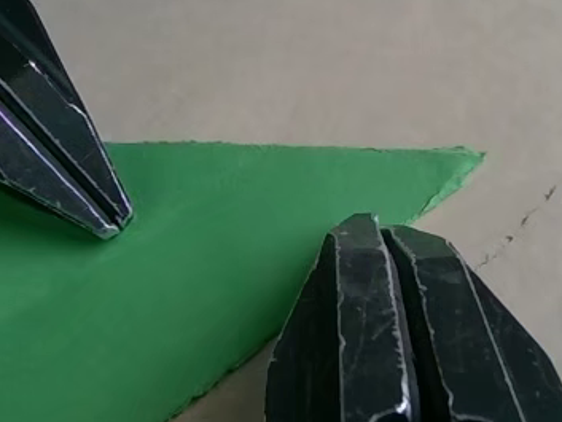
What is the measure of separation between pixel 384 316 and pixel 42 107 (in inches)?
2.93

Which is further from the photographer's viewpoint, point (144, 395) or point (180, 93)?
point (180, 93)

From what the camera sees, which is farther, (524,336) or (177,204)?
(177,204)

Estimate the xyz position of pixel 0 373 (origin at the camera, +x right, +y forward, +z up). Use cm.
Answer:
(-4.3, 10.3, -2.5)

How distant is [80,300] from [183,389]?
0.083 ft

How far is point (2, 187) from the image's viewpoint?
0.364 ft

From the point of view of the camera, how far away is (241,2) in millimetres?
143

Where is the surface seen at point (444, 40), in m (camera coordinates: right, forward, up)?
(0.034, 0.126, 0.036)

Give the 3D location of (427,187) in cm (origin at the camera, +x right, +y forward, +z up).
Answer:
(2.6, 10.9, 0.4)

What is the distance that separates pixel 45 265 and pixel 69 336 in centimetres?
1.6

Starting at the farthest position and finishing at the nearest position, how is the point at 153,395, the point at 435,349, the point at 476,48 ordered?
the point at 476,48 → the point at 153,395 → the point at 435,349

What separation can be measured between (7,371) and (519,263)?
3.27 inches

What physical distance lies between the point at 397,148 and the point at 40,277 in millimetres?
67

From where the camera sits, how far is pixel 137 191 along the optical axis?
0.392 feet

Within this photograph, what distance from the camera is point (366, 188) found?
4.38 inches

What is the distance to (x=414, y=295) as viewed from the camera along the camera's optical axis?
72 millimetres

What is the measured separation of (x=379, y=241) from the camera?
0.283 ft

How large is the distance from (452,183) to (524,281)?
0.021 m

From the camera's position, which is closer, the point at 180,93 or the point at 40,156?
the point at 40,156

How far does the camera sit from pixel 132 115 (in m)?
0.132

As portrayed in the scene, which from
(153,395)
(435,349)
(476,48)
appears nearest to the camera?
(435,349)

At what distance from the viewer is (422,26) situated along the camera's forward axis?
12.9 cm

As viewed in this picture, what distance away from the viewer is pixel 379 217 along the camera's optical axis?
108mm
